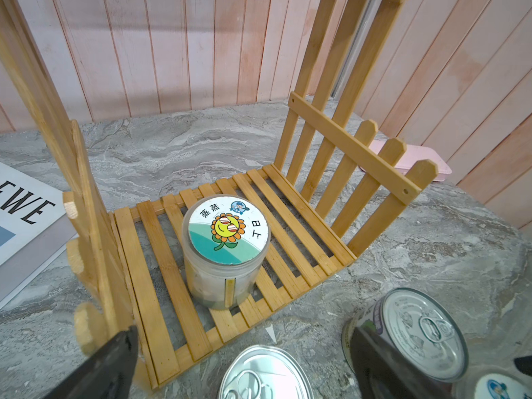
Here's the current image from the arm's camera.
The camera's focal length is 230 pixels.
Q: Is the gripper lined up with the sunflower-lidded jar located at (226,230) to within 1.2 cm?
A) Yes
B) No
A: B)
Q: Estimate how much forward motion is left before the fingertips draw even with the sunflower-lidded jar.
A) 40 cm
B) 11 cm
C) 77 cm
D) 21 cm
A: B)
Q: Along the gripper's pointing direction, how far is the fingertip plane from the white-labelled tin located at (406,317)?
A) 5 cm
B) 8 cm
C) 3 cm
D) 12 cm
A: B)
